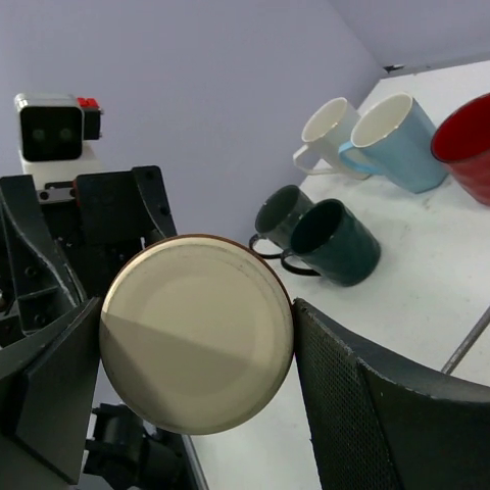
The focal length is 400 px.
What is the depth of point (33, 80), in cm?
65.2
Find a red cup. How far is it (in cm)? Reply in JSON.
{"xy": [476, 142], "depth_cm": 43.6}
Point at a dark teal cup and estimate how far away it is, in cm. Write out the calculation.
Location: (331, 240)
Edge pixels: (299, 221), (360, 282)
Apparent size = sqrt((360 - 299)**2 + (282 - 221)**2) = 86 px
Physical size ~ 11.2 cm
Distance from the camera = focal length * physical size / apparent size = 400 * 11.2 / 86 = 52.1 cm
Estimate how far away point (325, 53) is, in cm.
76.6
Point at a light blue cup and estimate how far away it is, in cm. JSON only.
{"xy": [392, 135], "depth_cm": 45.4}
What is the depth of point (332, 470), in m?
0.09
